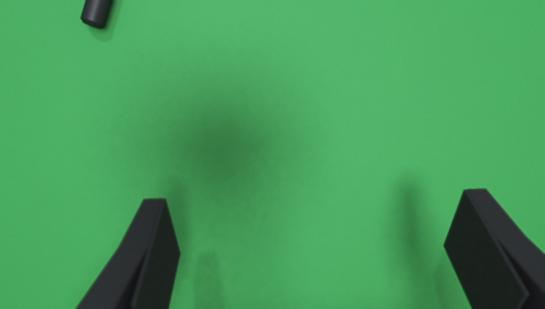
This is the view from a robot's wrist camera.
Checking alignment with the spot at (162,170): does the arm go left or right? left
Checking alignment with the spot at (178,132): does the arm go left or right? left
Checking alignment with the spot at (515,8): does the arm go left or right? right
